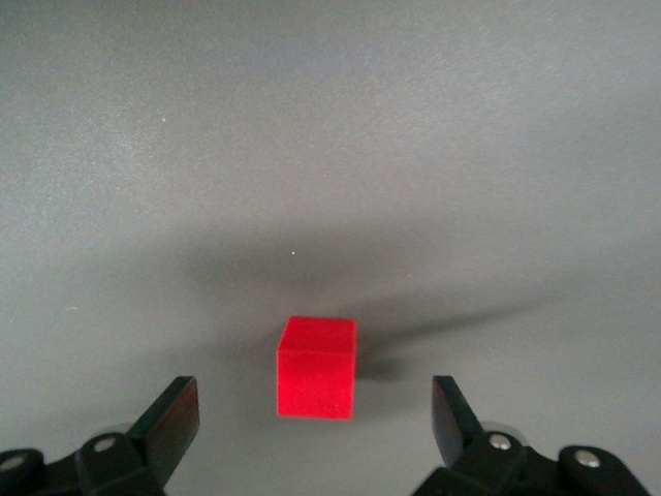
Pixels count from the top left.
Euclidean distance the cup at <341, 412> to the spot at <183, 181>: Not visible
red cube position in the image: <316, 368>
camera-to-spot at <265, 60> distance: 177 millimeters
